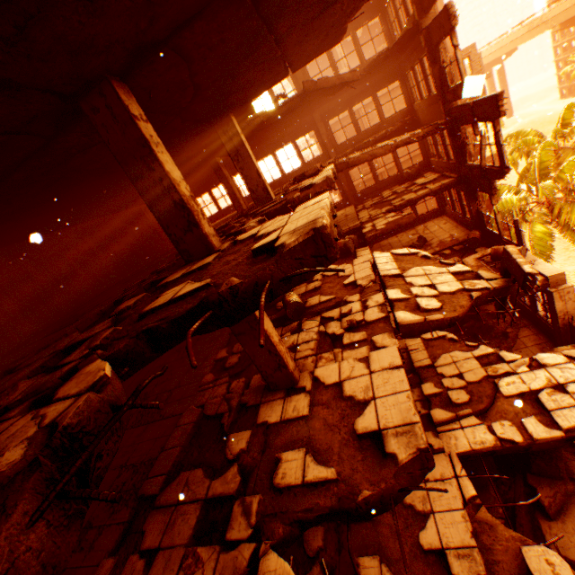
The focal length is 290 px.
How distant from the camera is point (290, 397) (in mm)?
5398

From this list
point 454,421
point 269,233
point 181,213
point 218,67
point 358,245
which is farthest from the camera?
point 358,245

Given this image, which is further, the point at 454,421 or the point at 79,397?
the point at 454,421

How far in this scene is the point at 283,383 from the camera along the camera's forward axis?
5676mm

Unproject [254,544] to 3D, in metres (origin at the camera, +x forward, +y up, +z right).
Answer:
(3.48, -3.10, -0.40)

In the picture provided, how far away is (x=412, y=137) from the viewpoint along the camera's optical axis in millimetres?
10820

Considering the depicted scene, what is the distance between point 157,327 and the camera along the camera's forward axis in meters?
2.54

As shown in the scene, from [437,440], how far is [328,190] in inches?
247

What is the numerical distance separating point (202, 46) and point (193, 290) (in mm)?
3814

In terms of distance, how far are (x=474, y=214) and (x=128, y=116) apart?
14.0 meters

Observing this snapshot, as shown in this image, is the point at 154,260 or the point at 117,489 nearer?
the point at 117,489

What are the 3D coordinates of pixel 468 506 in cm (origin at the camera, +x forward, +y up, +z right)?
(539, -410, 339)

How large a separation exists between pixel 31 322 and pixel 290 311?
314 inches

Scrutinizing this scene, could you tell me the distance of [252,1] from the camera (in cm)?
433

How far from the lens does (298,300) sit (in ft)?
26.2

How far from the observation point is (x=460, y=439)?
638cm

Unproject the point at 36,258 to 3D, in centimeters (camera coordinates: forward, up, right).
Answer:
(959, 97, -837)

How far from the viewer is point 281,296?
9.64m

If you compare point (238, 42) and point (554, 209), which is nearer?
point (238, 42)

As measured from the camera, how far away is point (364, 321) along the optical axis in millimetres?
6504

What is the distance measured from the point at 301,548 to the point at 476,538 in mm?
3379

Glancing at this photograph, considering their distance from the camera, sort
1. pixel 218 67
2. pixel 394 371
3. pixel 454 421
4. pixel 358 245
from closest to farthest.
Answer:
1. pixel 394 371
2. pixel 218 67
3. pixel 454 421
4. pixel 358 245

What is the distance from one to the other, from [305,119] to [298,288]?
11.8 metres
